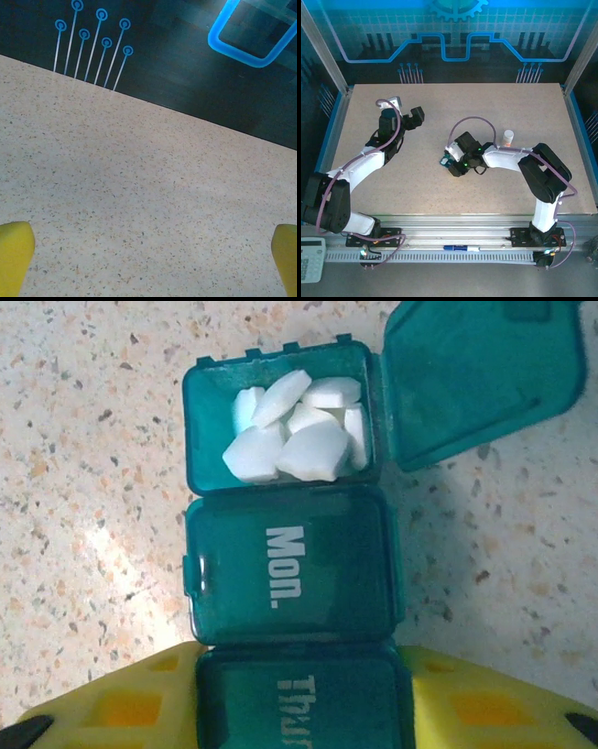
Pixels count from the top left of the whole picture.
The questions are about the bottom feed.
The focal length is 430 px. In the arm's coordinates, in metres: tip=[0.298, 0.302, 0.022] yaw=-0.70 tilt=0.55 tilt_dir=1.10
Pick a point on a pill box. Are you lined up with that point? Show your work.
Pill box: pixel (287, 588)
Spot straight below the gripper: (306, 669)
Offset right in the image ≈ 0.000 m
Offset up in the image ≈ 0.019 m
Image right, in the arm's axes = (cos(yaw), sin(yaw)) = (cos(-0.70), sin(-0.70)) = (0.765, -0.644)
Image up, in the arm's axes = (-sin(yaw), cos(yaw)) = (0.644, 0.765)
Move = offset right × image right + offset up × image up = 0.000 × (0.765, -0.644) + 0.019 × (0.644, 0.765) = (0.012, 0.015) m
New position = tip + move = (0.298, 0.302) + (0.012, 0.015) = (0.310, 0.317) m
Length of the move = √(0.012² + 0.015²) = 0.019 m
Lined up (within 0.02 m)? 0.019 < 0.02, so yes
